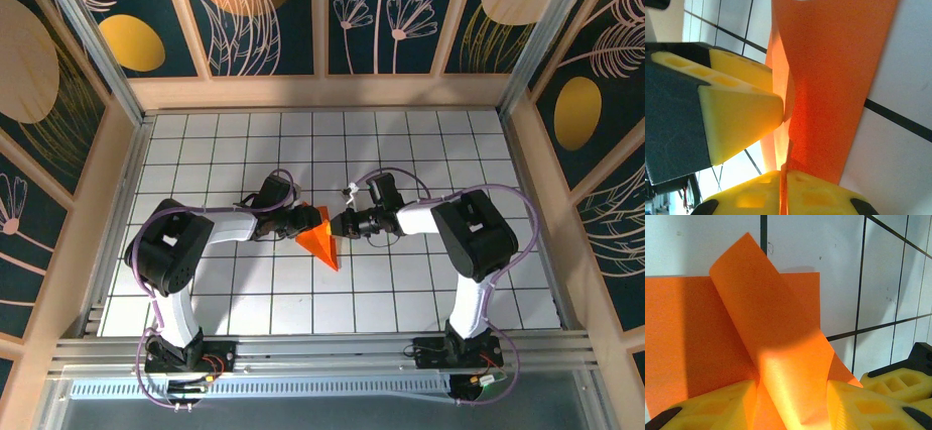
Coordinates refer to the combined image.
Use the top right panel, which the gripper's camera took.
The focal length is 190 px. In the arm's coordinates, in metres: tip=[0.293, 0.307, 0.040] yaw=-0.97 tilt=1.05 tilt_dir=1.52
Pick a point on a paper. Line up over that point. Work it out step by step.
Paper: pixel (831, 89)
Going straight down, the gripper lands at: (821, 171)
Offset right in the image ≈ 0.012 m
Offset up in the image ≈ 0.045 m
Image right, in the arm's axes = (cos(yaw), sin(yaw)) = (cos(-0.97), sin(-0.97)) = (0.565, -0.825)
Image up, in the arm's axes = (-sin(yaw), cos(yaw)) = (0.825, 0.565)
Move = offset right * image right + offset up * image up = 0.012 * (0.565, -0.825) + 0.045 * (0.825, 0.565) = (0.044, 0.016) m
Goal = tip + move = (0.293, 0.307) + (0.044, 0.016) = (0.337, 0.323) m
Distance to move = sqrt(0.044^2 + 0.016^2) = 0.047 m
Already lined up (within 0.02 m)? 0.047 >= 0.02, so no
